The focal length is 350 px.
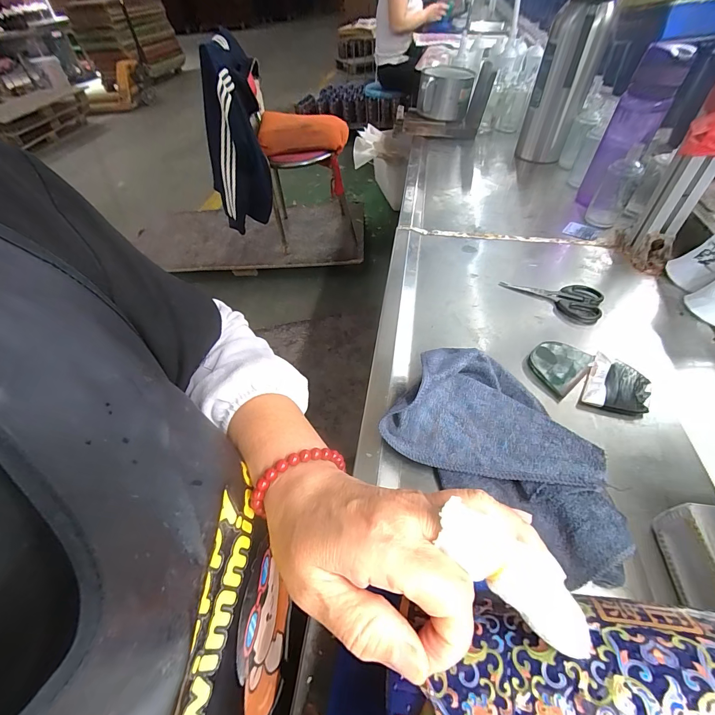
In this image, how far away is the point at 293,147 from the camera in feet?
4.640

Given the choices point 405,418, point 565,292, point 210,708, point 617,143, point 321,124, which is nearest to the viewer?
point 210,708

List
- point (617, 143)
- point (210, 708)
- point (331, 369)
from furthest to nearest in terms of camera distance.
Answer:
1. point (331, 369)
2. point (617, 143)
3. point (210, 708)

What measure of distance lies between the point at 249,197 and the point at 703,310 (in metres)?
1.424

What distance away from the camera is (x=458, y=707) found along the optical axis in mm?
146

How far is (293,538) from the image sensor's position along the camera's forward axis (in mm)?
174

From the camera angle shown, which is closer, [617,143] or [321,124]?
[617,143]

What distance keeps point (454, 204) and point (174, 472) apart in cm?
71.2

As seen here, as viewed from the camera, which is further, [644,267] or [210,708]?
[644,267]

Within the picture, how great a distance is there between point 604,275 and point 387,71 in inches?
90.62

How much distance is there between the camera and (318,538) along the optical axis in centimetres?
16.5

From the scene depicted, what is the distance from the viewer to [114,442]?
0.158 m

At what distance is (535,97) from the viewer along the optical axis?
0.772 meters

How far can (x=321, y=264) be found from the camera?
1635 mm

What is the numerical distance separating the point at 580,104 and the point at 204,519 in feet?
3.315

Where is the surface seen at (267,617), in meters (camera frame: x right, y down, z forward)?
(-0.064, 0.185, 0.251)

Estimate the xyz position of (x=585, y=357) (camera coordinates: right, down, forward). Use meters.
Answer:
(0.274, 0.000, 0.424)

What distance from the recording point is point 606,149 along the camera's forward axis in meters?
0.659

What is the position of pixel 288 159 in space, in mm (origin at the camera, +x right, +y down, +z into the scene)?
(-280, -805, 1435)

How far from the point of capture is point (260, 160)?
4.511 ft

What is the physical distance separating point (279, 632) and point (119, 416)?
0.728 ft

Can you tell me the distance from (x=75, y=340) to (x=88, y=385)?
2.3 centimetres

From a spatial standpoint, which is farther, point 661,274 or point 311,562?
point 661,274
